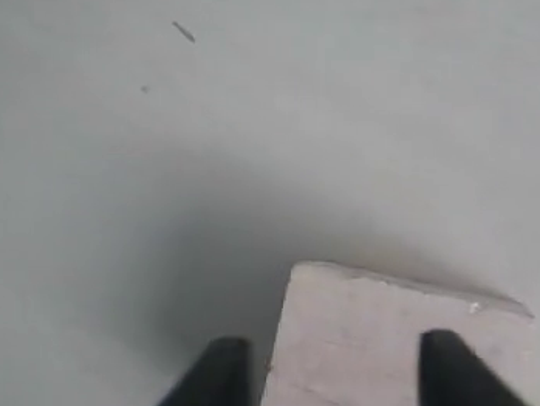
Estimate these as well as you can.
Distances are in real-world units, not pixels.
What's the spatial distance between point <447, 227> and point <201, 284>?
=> Roughly 11.4cm
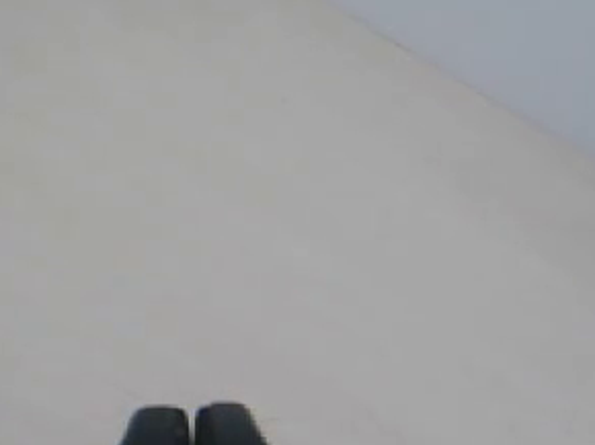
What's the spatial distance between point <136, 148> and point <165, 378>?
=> Roughly 12.2cm
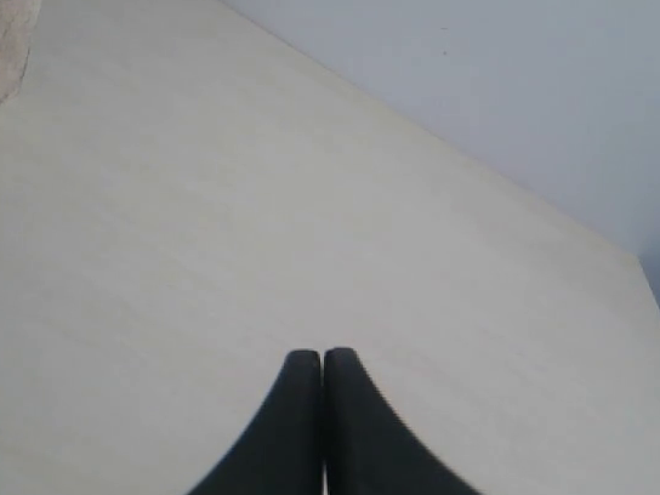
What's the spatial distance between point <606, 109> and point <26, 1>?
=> Roughly 52.8cm
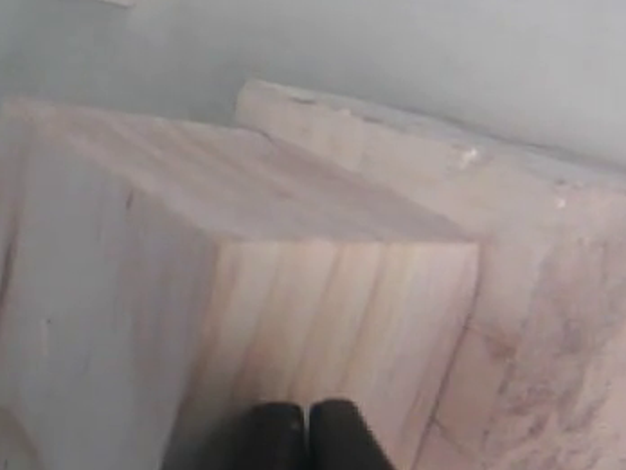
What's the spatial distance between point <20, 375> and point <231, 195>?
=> Roughly 4.4cm
